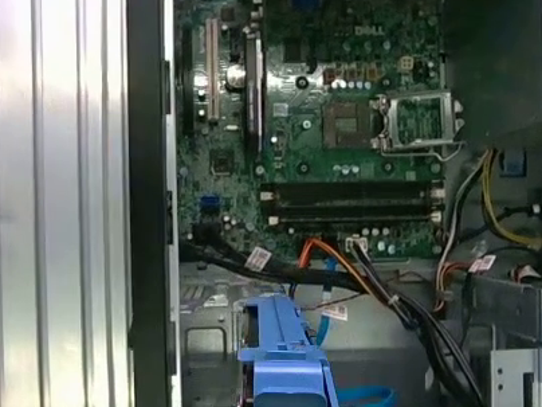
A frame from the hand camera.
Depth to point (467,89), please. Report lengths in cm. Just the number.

45.1

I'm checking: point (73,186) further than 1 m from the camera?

no

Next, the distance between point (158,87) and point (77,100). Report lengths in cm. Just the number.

20.3

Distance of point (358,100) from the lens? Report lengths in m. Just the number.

0.478

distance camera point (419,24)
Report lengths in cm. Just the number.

48.7

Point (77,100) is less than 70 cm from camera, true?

yes

